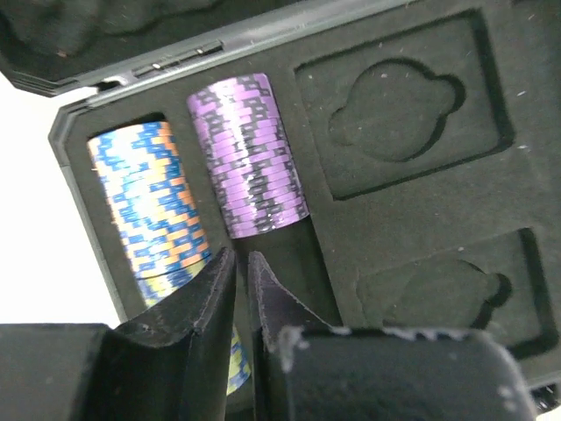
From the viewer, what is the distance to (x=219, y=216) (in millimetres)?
184

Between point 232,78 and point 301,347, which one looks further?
point 232,78

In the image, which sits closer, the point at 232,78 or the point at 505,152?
the point at 232,78

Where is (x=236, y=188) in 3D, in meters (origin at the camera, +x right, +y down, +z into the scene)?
(-0.020, -0.010, 0.167)

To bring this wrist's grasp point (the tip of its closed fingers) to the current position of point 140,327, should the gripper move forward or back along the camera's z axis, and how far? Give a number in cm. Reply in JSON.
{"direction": "back", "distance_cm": 7.7}

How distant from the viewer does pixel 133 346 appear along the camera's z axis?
0.039m

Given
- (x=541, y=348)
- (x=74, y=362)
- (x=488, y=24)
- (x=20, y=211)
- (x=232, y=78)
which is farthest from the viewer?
(x=20, y=211)

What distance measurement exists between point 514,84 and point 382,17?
0.228 feet

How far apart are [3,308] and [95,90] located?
6.46 inches

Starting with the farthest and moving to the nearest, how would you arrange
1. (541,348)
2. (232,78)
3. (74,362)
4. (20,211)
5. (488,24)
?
(20,211) > (541,348) > (488,24) > (232,78) > (74,362)

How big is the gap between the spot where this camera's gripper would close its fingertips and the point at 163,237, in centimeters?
4.2

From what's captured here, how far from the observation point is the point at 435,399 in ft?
0.099

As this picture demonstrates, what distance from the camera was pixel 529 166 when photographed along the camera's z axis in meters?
0.189

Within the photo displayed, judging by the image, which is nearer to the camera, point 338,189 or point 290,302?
point 290,302

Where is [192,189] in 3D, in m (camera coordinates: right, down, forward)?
(-0.043, -0.010, 0.181)

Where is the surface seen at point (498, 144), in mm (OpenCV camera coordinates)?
(109, -33, 197)

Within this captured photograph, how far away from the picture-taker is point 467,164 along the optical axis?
188 millimetres

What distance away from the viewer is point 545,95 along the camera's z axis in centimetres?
20.8

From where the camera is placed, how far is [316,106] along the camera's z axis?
191 millimetres

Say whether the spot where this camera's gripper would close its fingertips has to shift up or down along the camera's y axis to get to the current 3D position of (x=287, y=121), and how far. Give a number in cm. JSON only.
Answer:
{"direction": "up", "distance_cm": 6.1}

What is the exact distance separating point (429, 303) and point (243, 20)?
17.5cm

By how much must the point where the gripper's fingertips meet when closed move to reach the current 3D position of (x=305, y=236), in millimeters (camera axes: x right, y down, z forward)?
(28, -5, 51)

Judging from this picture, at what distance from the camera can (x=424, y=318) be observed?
216 mm

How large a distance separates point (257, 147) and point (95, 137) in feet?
0.265

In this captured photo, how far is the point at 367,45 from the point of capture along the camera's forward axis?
185 mm

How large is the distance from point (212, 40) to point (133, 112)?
49 millimetres

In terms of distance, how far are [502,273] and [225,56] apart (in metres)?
0.180
